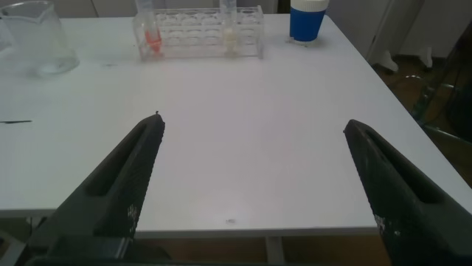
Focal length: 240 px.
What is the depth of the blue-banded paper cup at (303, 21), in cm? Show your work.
Actual size ≈ 6.1 cm
Edge pixels: (290, 21), (321, 21)
Size in pixels = 321 − 290 = 31 px
Depth = focal length × actual size ÷ size in pixels = 240 × 6.1 ÷ 31 = 47.2 cm
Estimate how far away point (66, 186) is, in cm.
27.3
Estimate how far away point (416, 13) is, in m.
1.59
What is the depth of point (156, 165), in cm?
29.5
